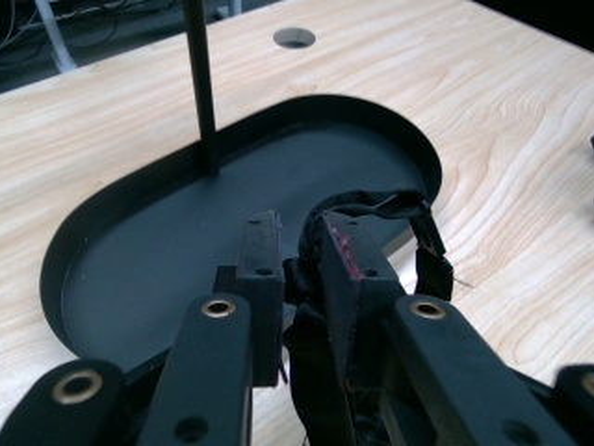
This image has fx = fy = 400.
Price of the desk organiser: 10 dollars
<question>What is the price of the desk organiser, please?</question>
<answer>10 dollars</answer>
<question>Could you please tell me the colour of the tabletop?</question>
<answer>Light wood, pale beige</answer>
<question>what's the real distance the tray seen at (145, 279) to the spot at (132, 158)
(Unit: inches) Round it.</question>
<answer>5 in</answer>
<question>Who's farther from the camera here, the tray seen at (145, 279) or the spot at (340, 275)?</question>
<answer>The tray seen at (145, 279)</answer>
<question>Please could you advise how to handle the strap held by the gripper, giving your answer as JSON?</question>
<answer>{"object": "strap", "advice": ["keep a firm, steady grip", "move slowly so it does not snag on the tray or pole", "lower it gently before releasing"]}</answer>
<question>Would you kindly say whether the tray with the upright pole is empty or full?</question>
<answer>The flat inside of the tray looks empty.</answer>
